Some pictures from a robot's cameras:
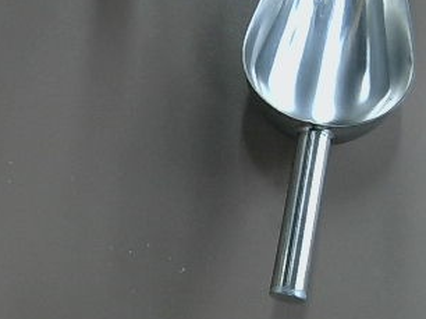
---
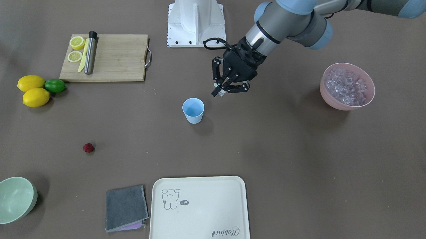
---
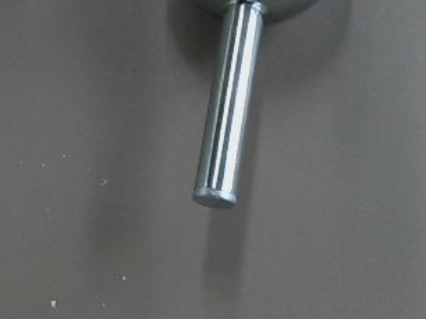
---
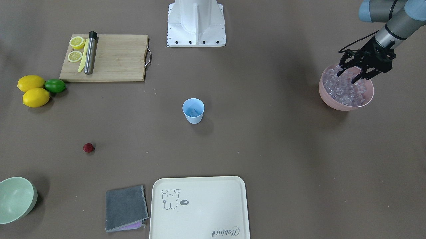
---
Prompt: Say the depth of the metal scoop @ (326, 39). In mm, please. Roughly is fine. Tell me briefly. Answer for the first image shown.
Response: The metal scoop @ (326, 39) sits 392 mm from the camera.

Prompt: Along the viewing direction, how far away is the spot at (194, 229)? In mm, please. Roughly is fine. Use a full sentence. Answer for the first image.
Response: Judging by eye, the spot at (194, 229) is 382 mm from the camera.

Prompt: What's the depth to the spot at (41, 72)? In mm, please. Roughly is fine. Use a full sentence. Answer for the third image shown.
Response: Measured from the camera, the spot at (41, 72) is 339 mm away.

